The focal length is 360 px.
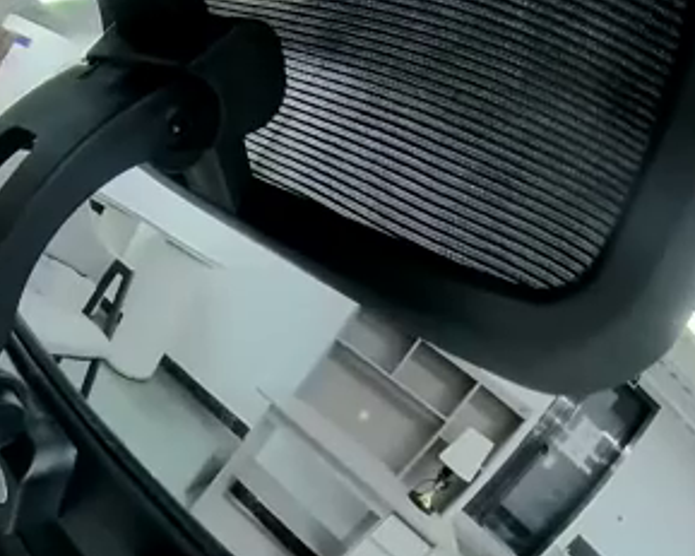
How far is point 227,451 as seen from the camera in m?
1.607

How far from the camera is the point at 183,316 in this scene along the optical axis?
1753 mm

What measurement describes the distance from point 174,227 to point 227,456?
4.757 feet

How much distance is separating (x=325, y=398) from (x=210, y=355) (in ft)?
2.325

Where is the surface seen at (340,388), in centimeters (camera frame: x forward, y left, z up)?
(170.4, 1.9, -51.4)

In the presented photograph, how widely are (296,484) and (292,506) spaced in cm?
10.9

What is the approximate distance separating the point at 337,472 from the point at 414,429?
50.1cm

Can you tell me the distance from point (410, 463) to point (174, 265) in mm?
1414

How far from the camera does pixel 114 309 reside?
0.847 meters

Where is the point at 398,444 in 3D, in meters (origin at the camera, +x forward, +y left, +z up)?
(1.592, -0.262, -0.730)

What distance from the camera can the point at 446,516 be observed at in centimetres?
140.0

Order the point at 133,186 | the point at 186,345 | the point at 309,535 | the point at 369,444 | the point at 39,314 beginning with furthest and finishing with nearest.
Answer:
the point at 133,186, the point at 186,345, the point at 369,444, the point at 309,535, the point at 39,314

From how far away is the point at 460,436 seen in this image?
55.48 inches

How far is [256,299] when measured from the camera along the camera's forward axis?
1.924 meters

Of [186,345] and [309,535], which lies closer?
[309,535]

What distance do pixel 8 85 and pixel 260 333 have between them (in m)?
1.936

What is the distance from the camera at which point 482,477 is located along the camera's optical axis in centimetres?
145.0

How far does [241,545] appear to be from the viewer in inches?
53.11

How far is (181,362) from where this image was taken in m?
1.921

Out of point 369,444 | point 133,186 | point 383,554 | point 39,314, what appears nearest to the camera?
point 39,314

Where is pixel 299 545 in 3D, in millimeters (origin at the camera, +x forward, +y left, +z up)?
(1545, 168, -1352)

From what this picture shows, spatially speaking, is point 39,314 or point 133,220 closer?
point 39,314

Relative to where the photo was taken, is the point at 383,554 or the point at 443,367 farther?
the point at 443,367
